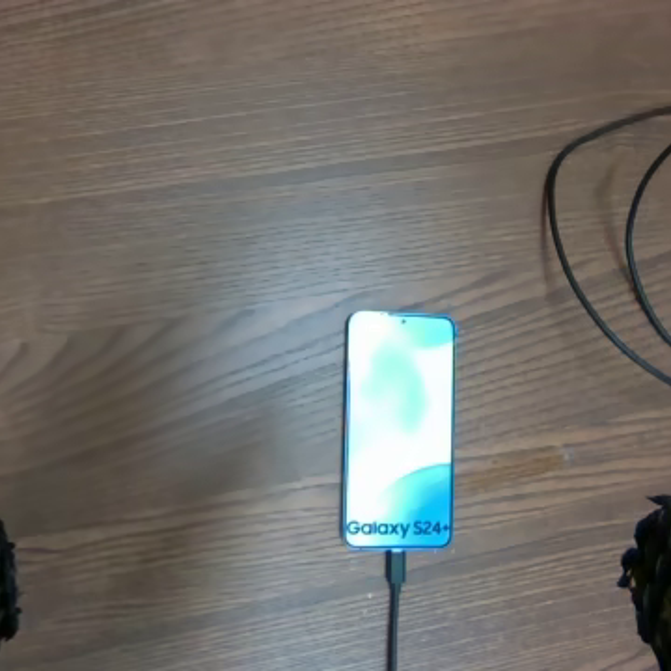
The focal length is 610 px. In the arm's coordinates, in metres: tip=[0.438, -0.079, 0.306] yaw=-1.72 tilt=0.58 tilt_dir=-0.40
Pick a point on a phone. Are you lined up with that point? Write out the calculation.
Phone: pixel (399, 416)
Where the gripper would land: (230, 434)
Gap right in the image ≈ 0.113 m
Gap up in the image ≈ 0.013 m
Image right, in the arm's axes = (cos(yaw), sin(yaw)) = (cos(-1.72), sin(-1.72)) = (-0.149, -0.989)
Image up, in the arm's axes = (-sin(yaw), cos(yaw)) = (0.989, -0.149)
Move = gap right * image right + gap up * image up = 0.113 * (-0.149, -0.989) + 0.013 * (0.989, -0.149) = (-0.004, -0.114) m
New position = tip + move = (0.438, -0.079) + (-0.004, -0.114) = (0.434, -0.193) m
Distance to move = sqrt((-0.004)^2 + (-0.114)^2) = 0.114 m
Lined up (within 0.02 m)? 0.114 >= 0.02, so no
